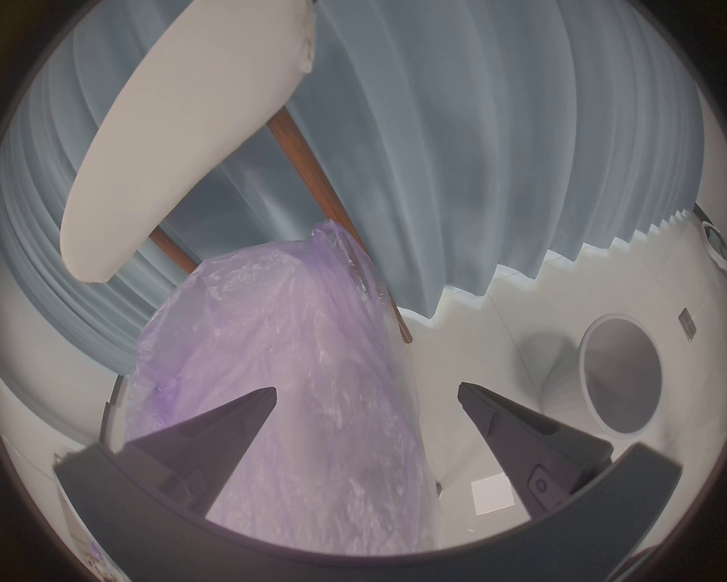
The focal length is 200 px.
Input: Which is closer to the camera if you compare the point at [445, 237] and the point at [240, 222]?
Output: point at [240, 222]
Input: Depth of the point at [428, 326] from the viewer? (in inches) Round it.
Output: 24
Input: Is it the point at [442, 348] or the point at [506, 374] that's closer to the camera?
Output: point at [506, 374]
Input: Depth to the point at [504, 337], please. (in inches) Round it.
Output: 19
